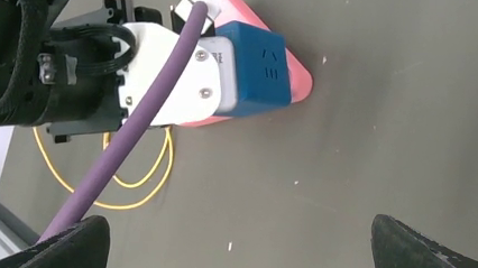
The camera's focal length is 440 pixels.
Straight-line range from the fingertips to the block @ (256, 70): 19.1cm.
